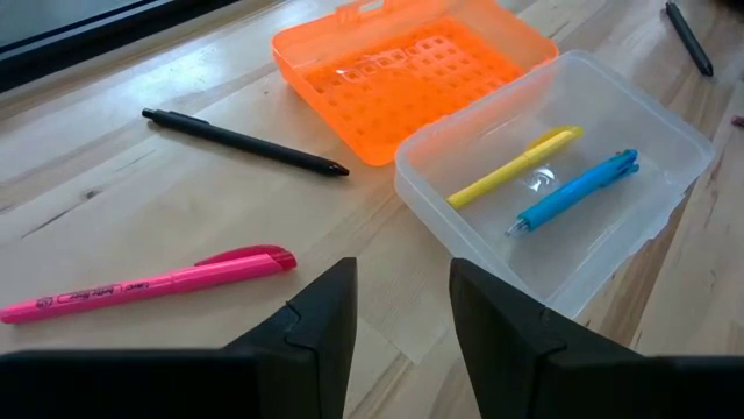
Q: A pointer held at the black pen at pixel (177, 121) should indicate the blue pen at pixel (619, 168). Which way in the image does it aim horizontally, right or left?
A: right
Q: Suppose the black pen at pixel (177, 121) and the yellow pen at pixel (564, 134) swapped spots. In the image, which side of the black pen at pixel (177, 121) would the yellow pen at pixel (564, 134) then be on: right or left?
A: left
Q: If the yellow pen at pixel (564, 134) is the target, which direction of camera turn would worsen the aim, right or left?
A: left
